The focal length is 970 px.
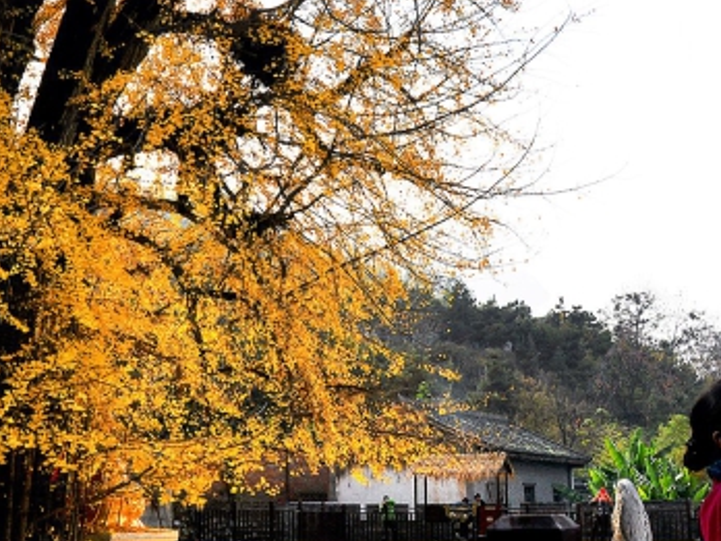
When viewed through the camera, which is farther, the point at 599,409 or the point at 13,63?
the point at 599,409

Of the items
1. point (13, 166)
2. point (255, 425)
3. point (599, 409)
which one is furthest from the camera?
point (599, 409)

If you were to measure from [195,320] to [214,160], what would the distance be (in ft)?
6.00

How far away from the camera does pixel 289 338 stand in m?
11.1

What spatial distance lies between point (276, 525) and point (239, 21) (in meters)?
20.3

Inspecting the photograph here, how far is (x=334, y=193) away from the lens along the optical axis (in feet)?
32.9

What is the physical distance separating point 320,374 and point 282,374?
0.52 m

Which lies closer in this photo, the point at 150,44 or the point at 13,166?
the point at 13,166

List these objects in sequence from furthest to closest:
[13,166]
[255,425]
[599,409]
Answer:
[599,409], [255,425], [13,166]

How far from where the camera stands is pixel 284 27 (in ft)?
34.0

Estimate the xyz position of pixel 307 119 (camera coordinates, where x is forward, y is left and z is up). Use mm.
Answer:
(9450, 521, 1484)

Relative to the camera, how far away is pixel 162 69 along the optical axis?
11.2 m

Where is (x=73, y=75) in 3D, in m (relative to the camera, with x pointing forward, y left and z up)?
(10.38, 3.14, 2.13)

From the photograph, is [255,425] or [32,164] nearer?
[32,164]

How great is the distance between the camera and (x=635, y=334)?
185ft

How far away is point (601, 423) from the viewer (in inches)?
1850

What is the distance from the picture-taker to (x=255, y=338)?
38.1ft

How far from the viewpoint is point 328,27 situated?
9.57 meters

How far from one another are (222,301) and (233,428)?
1.91 m

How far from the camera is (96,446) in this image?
10116mm

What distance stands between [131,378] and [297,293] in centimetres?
212

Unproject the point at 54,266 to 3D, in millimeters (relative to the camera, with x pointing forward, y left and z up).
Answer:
(9459, 3042, 41)

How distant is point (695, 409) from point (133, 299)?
8.73 metres
